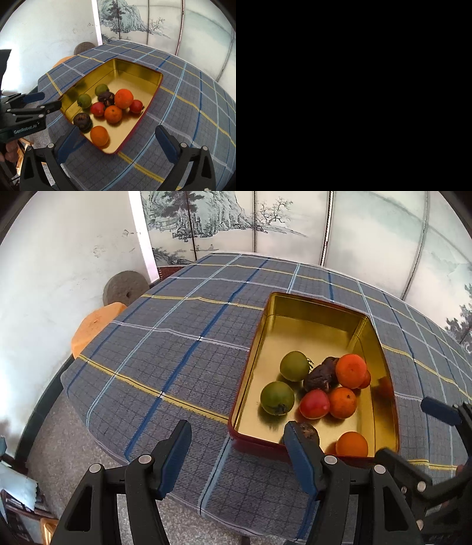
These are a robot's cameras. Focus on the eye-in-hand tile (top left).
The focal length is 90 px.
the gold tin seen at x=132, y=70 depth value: 27.9 centimetres
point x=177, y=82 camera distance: 26.6 centimetres
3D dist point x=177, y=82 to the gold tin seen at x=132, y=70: 16.8 centimetres
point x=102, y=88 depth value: 21.9 centimetres
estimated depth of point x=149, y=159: 13.7 centimetres
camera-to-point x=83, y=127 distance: 17.0 centimetres
